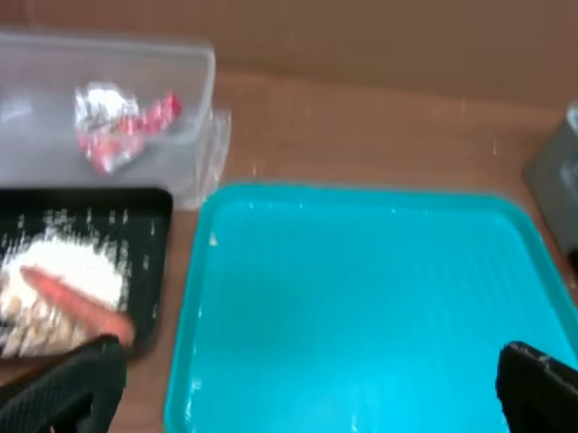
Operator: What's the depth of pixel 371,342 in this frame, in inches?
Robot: ~15.0 inches
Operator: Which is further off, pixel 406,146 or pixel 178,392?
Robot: pixel 406,146
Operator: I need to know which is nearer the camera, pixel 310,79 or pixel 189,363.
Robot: pixel 189,363
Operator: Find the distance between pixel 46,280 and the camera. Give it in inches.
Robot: ~15.0 inches
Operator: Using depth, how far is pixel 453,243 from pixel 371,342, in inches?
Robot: ~6.8 inches
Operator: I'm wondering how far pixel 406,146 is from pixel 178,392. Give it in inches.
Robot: ~17.6 inches
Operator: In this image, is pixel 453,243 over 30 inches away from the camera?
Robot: no
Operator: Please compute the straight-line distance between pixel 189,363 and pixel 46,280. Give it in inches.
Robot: ~6.2 inches
